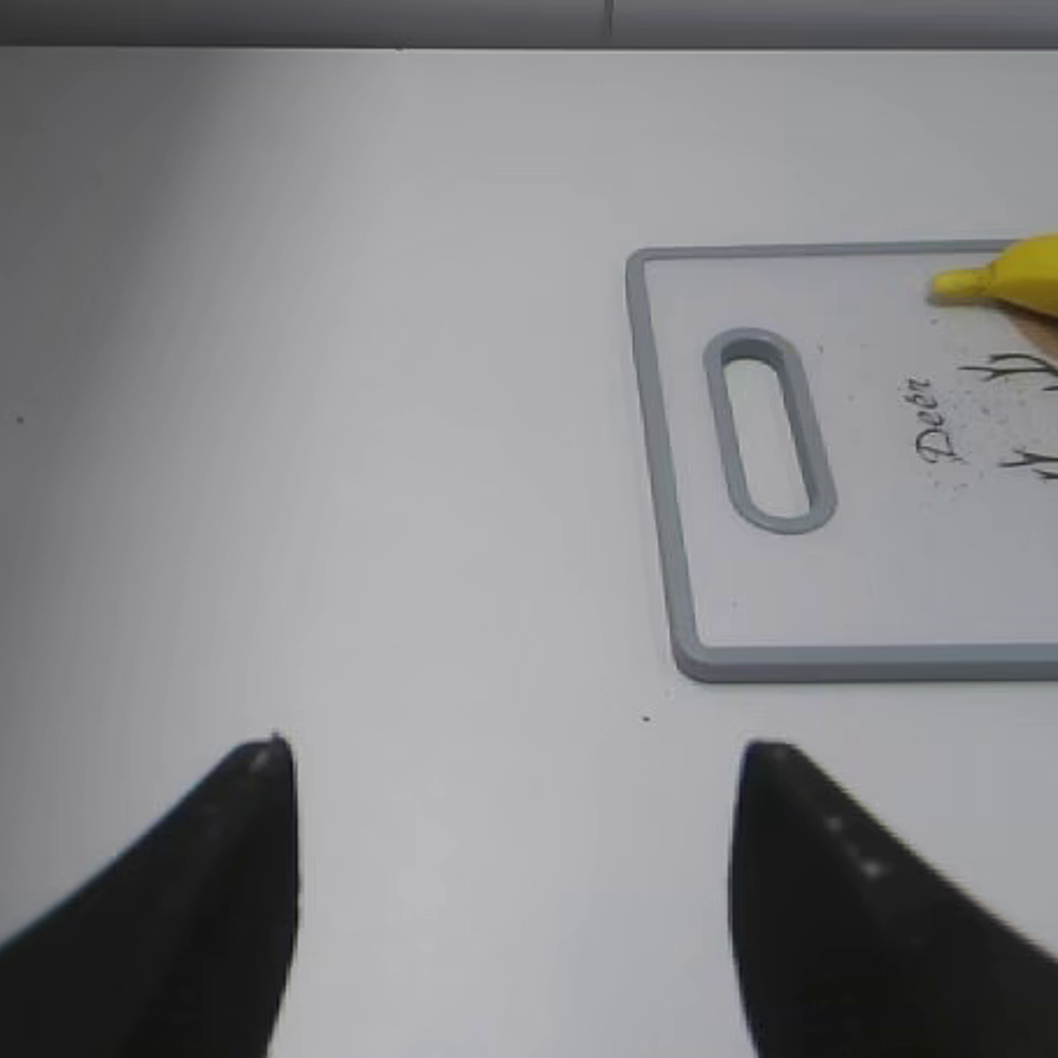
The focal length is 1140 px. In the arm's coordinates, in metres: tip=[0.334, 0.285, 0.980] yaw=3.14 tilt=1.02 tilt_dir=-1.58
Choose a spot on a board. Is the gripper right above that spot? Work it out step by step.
Board: at (861, 642)
Going straight down, the gripper lands: below the image
Offset right in the image ≈ 0.124 m
Offset up in the image ≈ 0.161 m
Image right, in the arm's axes = (cos(yaw), sin(yaw)) = (cos(3.14), sin(3.14)) = (-1.000, 0.002)
Image up, in the arm's axes = (-sin(yaw), cos(yaw)) = (-0.002, -1.000)
Move = offset right × image right + offset up × image up = 0.124 × (-1.000, 0.002) + 0.161 × (-0.002, -1.000) = (-0.124, -0.161) m
Target = tip + move = (0.334, 0.285) + (-0.124, -0.161) = (0.210, 0.124) m
Distance to move = √((-0.124)² + (-0.161)²) = 0.203 m
Lined up (within 0.02 m)? 0.203 ≥ 0.02, so no
